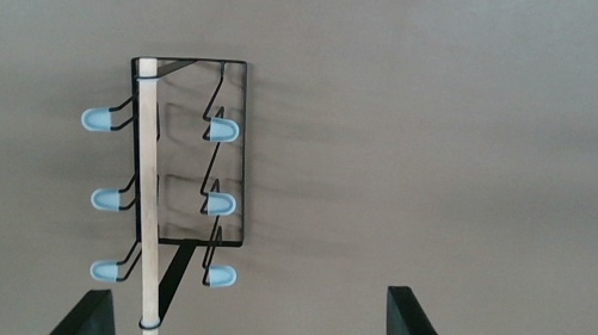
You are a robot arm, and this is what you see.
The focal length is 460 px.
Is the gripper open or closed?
It is open.
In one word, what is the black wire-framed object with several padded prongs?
Rack
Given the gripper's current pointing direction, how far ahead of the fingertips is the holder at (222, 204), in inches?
9.6
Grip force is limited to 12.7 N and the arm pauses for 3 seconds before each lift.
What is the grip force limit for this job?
12.7 N
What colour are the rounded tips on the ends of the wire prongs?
The rounded tips are light blue.
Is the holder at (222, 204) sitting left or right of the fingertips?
left
